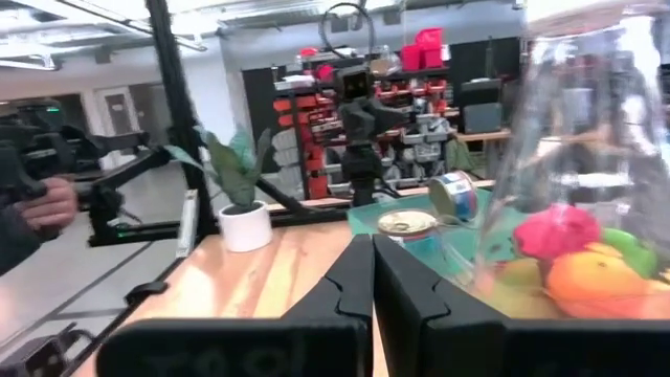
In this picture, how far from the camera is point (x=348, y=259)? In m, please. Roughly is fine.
0.08 meters
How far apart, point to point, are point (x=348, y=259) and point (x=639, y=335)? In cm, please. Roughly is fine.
6 centimeters
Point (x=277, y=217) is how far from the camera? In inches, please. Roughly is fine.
30 inches
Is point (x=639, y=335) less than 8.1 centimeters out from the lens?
yep
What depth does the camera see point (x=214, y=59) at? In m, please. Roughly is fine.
4.47 meters
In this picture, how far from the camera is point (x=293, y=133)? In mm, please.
2840 millimeters
